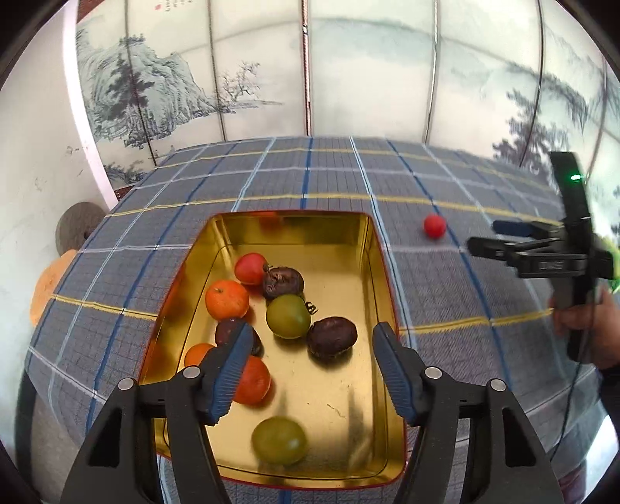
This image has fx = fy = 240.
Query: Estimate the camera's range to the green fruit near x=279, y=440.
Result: 11.3 centimeters.
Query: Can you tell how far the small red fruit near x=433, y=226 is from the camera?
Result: 27.0 centimeters.
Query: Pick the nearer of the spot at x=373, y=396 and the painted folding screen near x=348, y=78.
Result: The spot at x=373, y=396.
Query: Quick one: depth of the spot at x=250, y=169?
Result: 43.7 centimeters.
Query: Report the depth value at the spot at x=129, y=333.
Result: 19.3 centimeters.
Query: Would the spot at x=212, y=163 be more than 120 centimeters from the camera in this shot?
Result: Nope.
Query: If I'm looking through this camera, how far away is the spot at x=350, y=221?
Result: 24.4 centimeters.
